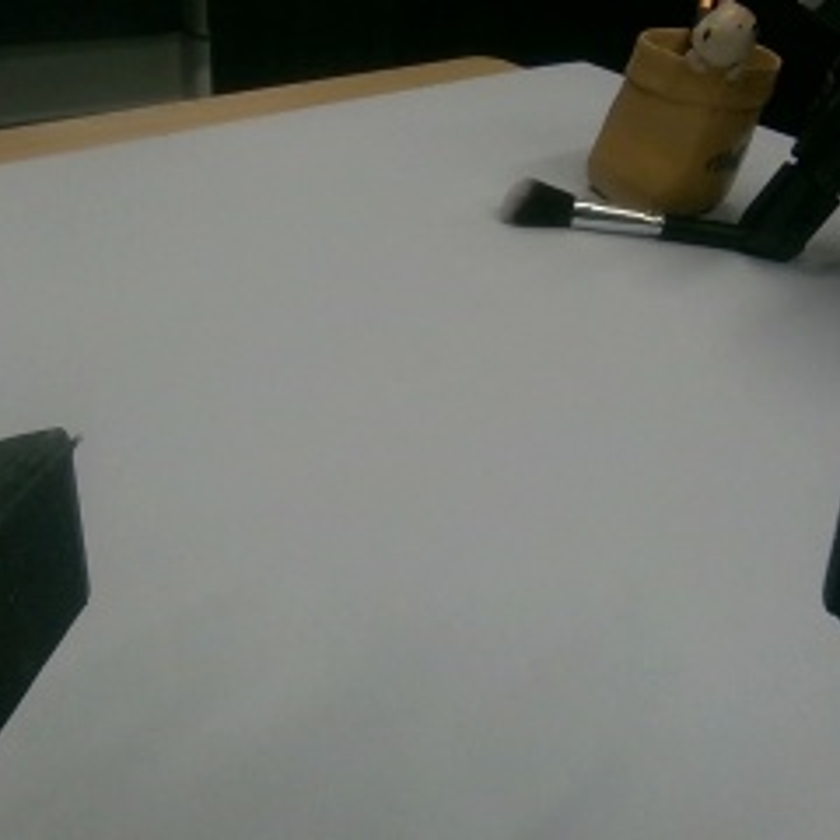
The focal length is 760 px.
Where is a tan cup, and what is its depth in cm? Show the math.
Location: (684, 113)
Edge pixels: (618, 96), (744, 148)
Span in pixels = √((744 − 618)² + (148 − 96)²) = 136 px
True span ≈ 7.0 cm
Depth = focal length × true span / span in pixels = 760 × 7.0 / 136 = 39.1 cm
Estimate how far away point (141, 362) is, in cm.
26.6
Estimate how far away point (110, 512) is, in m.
0.212
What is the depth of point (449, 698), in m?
0.180
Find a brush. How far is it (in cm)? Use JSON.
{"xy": [540, 204], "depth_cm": 38.3}
